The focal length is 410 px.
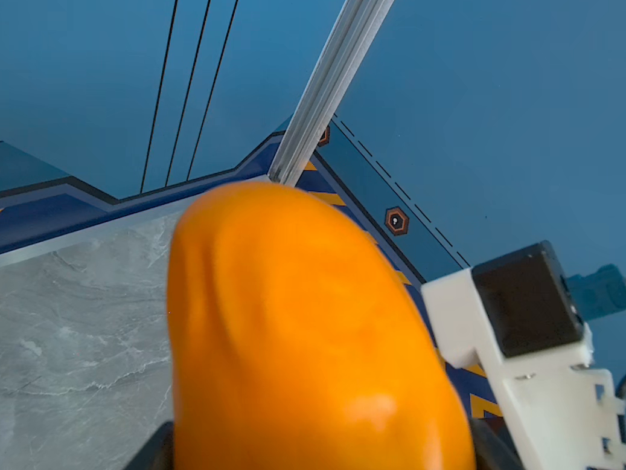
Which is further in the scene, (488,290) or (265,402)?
(488,290)

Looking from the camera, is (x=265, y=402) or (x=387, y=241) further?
(x=387, y=241)

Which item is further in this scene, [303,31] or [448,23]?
[303,31]

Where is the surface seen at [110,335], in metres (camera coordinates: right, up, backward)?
(-0.227, -0.104, -0.471)

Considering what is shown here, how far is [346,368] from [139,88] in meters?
0.452

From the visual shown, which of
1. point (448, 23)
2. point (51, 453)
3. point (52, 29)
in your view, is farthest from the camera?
point (448, 23)

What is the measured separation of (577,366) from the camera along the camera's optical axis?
136 mm

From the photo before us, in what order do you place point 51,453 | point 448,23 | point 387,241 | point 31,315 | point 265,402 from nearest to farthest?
point 265,402 < point 51,453 < point 31,315 < point 448,23 < point 387,241

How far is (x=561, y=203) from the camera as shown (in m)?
0.470

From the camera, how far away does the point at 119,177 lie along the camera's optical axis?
1.727 feet

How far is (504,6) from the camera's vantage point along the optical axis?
1.473 feet

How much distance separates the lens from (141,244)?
550mm

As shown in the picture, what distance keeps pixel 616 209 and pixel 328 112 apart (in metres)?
0.414

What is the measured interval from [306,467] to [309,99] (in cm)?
63.5

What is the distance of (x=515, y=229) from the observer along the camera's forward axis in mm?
517

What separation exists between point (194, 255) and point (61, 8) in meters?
0.354

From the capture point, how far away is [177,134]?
0.535 m

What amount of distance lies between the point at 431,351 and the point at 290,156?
2.195 ft

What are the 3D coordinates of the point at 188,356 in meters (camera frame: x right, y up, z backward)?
(-0.024, -0.021, -0.079)

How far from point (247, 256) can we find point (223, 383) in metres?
0.022

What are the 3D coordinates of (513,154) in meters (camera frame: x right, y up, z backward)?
(0.248, 0.094, -0.490)

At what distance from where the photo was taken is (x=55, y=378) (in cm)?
42.5

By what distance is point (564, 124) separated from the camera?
444mm
